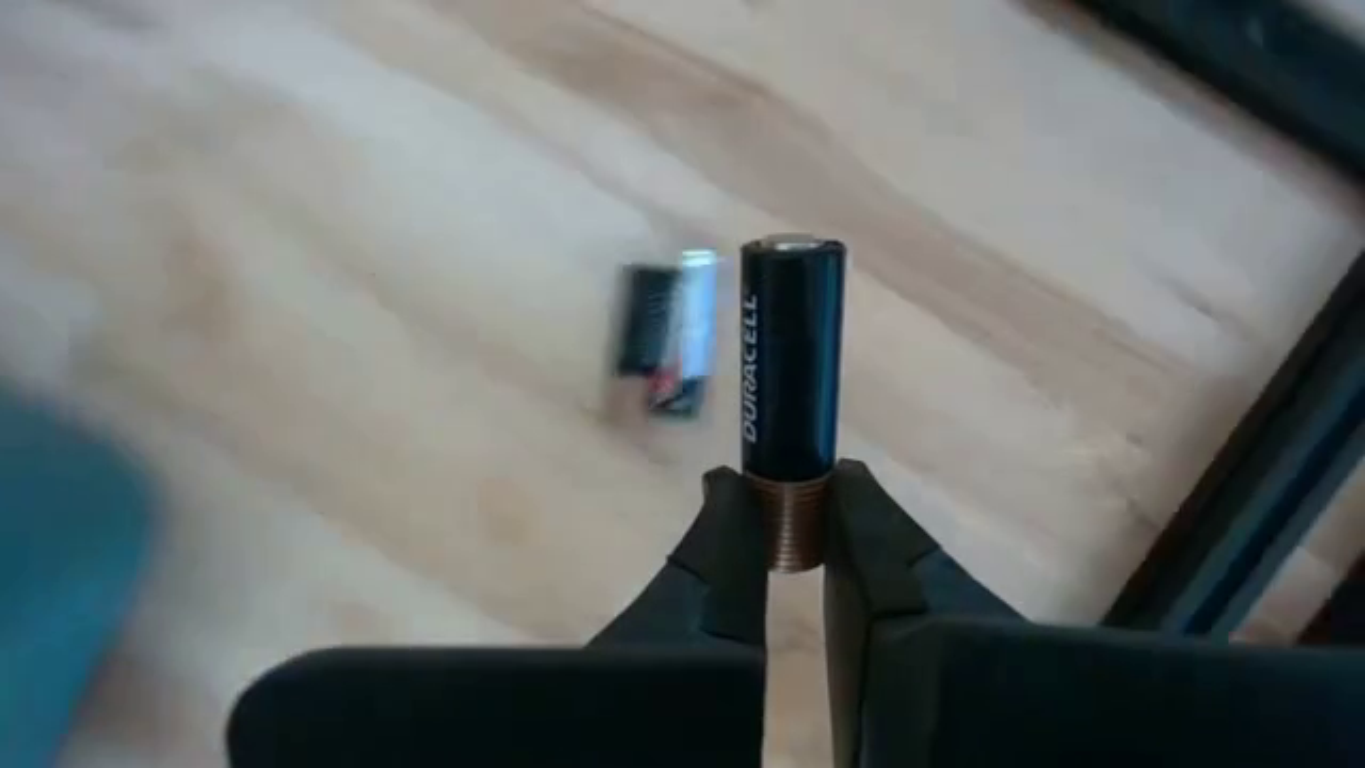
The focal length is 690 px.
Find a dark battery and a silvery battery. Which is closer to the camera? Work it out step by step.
Dark battery: at (794, 340), depth ≈ 9.0 cm
Silvery battery: at (696, 325), depth ≈ 19.6 cm
Depths: 9.0 < 19.6
Closer: dark battery
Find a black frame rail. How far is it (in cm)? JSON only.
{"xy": [1259, 491], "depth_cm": 19.4}
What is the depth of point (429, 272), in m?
0.205
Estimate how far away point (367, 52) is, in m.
0.199
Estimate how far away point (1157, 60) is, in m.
0.192
